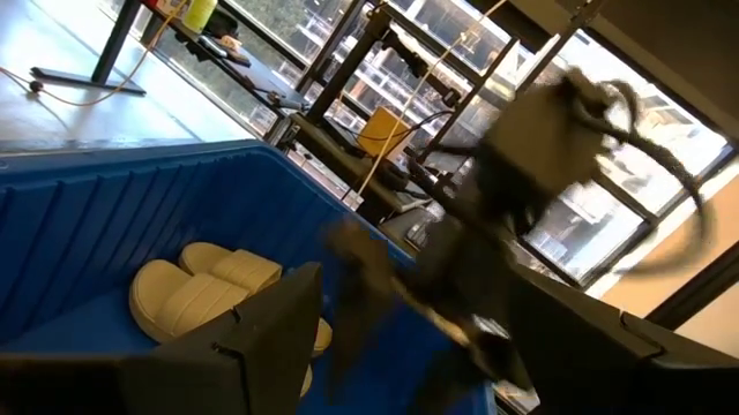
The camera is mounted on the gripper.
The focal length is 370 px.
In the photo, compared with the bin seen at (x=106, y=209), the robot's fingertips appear lower.
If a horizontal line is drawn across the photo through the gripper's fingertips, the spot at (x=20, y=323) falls below it.
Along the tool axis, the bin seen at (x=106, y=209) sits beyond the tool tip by 8 inches.
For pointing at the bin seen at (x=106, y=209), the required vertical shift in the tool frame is down.
